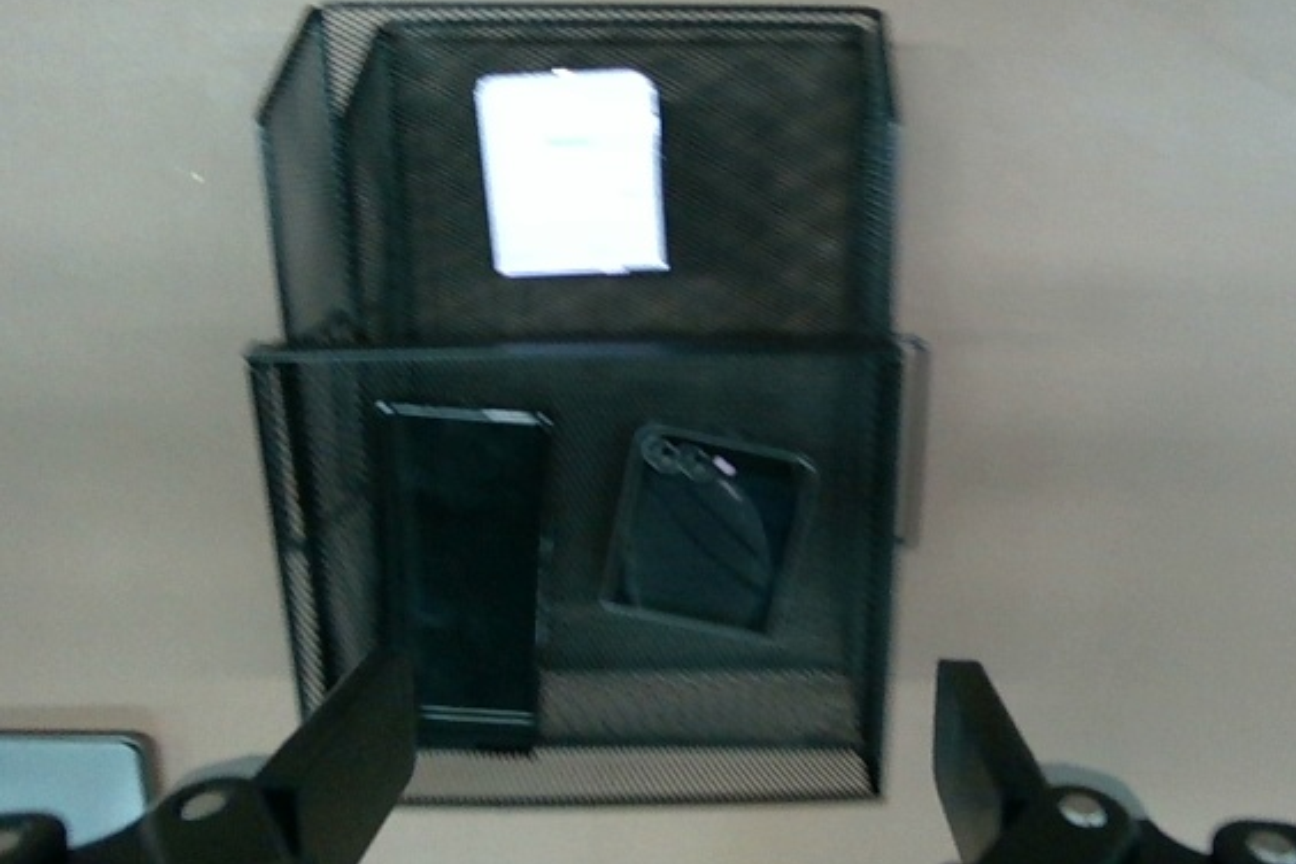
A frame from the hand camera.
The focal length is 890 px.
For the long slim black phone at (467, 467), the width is 3.1 inches.
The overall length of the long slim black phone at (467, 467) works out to 6.4 inches.
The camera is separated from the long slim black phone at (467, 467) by 18.6 inches.
